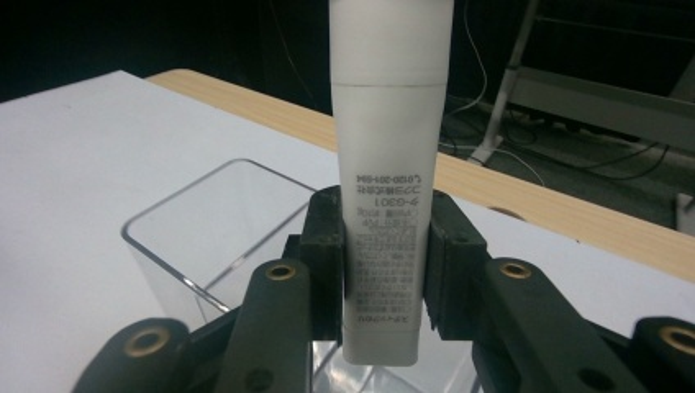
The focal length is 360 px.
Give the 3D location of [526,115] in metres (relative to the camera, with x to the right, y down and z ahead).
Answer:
(0.921, -0.417, 1.801)

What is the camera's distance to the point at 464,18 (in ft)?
5.383

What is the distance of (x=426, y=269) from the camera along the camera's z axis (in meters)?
0.090

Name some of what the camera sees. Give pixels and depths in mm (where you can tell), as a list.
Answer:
- white tube (389,189): 81 mm
- clear box (204,238)

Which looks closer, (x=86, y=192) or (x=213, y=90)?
(x=86, y=192)

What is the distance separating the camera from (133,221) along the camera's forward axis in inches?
5.11

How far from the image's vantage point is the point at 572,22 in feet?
5.131

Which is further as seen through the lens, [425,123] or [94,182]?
[94,182]

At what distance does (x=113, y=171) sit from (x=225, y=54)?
1241mm

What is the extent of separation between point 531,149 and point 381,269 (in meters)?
1.814

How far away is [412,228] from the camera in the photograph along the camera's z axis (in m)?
0.084

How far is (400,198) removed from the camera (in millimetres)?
82

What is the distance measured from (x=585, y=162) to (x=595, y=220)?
4.963ft

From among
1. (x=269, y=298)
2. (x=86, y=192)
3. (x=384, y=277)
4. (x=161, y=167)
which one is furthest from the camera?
(x=161, y=167)

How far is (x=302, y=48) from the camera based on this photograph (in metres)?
1.502

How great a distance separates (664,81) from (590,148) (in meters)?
0.392

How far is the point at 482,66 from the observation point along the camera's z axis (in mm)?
1684

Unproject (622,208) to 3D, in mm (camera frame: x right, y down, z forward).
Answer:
(1060, 44, 1354)
